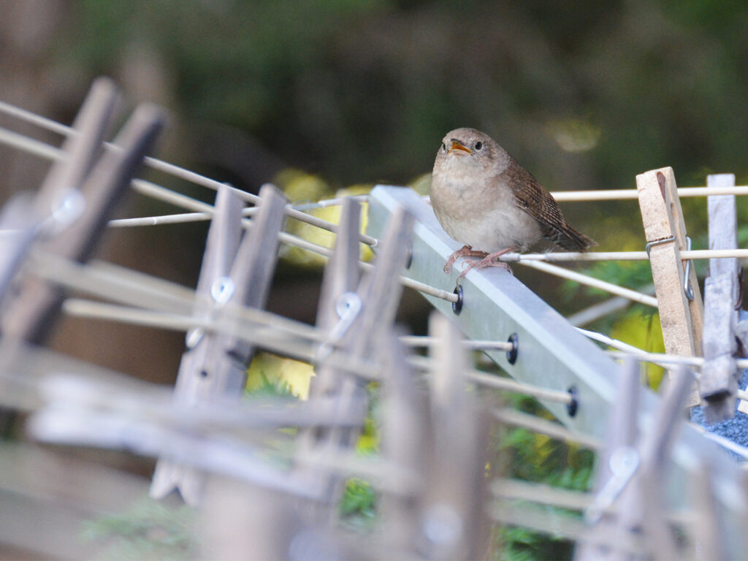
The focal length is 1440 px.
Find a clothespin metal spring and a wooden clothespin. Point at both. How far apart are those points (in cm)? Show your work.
Clothespin metal spring: pixel (688, 262), depth ≈ 51.4 cm
Wooden clothespin: pixel (218, 294), depth ≈ 36.4 cm
Difference in the image plane ≈ 15.2 cm
Depth difference = 51.4 − 36.4 = 15.0 cm
Distance = √(difference in the image plane² + depth difference²) = √(15.2² + 15.0²) = 21.4 cm
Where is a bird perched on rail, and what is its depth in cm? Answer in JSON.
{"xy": [492, 203], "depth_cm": 69.8}
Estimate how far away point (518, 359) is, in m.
0.410
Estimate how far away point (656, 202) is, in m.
0.508
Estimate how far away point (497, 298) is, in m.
0.434
